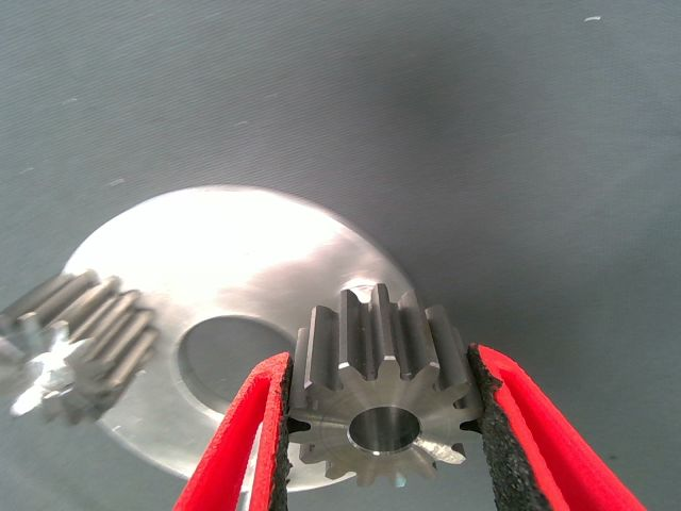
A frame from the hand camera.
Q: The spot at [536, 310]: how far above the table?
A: 0.0 cm
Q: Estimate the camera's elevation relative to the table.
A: 12.2 cm
